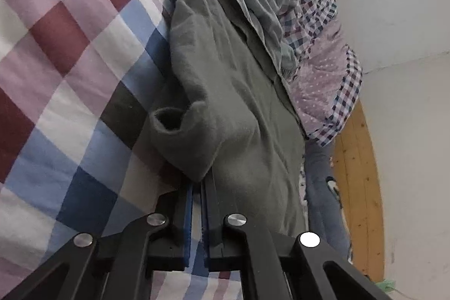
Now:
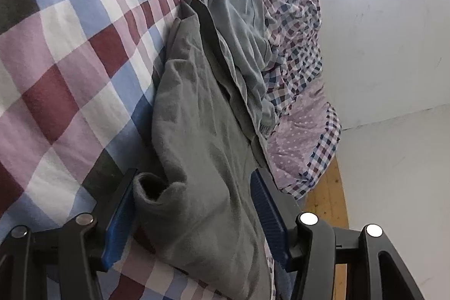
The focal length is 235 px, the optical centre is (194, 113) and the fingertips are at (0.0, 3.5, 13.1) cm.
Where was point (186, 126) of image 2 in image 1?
[204, 50]
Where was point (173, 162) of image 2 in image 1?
[194, 81]
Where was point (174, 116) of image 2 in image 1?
[191, 40]
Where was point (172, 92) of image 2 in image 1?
[186, 22]
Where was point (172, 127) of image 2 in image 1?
[190, 49]
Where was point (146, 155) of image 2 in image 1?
[165, 87]
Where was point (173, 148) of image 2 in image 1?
[193, 67]
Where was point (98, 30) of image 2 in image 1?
out of view
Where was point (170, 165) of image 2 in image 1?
[191, 84]
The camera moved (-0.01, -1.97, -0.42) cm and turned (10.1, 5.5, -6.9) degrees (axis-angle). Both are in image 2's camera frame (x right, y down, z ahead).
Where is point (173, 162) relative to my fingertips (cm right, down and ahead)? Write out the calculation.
Match in image 1: (194, 81)
Lens distortion: small
Without the rotation = (194, 81) rotated by (-10.1, -5.5, 6.9) degrees = (173, 121)
Disparity in y = 121 - 162 = -41 px
Pixels from centre = 121 - 113 = 8 px
Depth = (focal length × move down - pixels from centre × move ahead) / disparity = (235 × (-1.97) - 8 × (-0.42)) / (-41) = (-462.95 - (-3.36)) / (-41) = -459.59 / (-41) = 11.2 cm
Right of the camera = (x - centre x) × depth / focal length = (173 - 194) × 11.2 / 235 = -1.0 cm
Down from the camera = (y - centre y) × depth / focal length = (162 - 113) × 11.2 / 235 = 2.3 cm
Offset = (right, down, depth) - fingertips = (-1.0, 2.3, 11.2) - (0.0, 3.5, 13.1) = (-1.0, -1.2, -1.9) cm
Is that point where the fingertips would close? maybe
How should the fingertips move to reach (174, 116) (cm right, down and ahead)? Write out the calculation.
Match in image 1: (191, 40)
Lens distortion: too large to triangulate
Estimated depth ≈ 14.6 cm
Right of the camera = (x - centre x) × depth / focal length = (174 - 194) × 14.6 / 235 = -1.2 cm
Down from the camera = (y - centre y) × depth / focal length = (116 - 113) × 14.6 / 235 = 0.2 cm
Offset = (right, down, depth) - fingertips = (-1.2, 0.2, 14.6) - (0.0, 3.5, 13.1) = (-1.2, -3.3, 1.5) cm
Is that point where the fingertips would close? no
